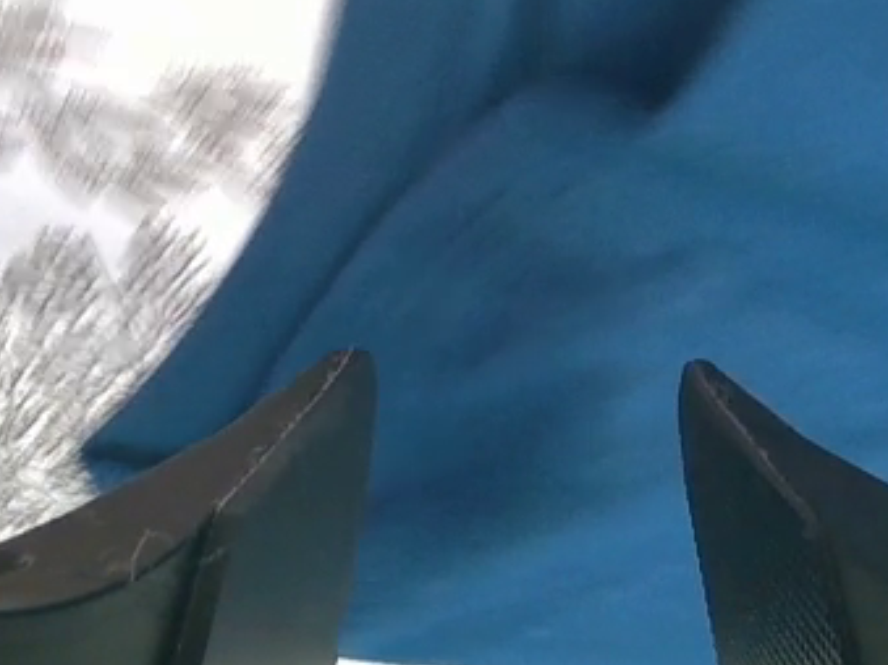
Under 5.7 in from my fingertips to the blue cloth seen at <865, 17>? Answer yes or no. yes
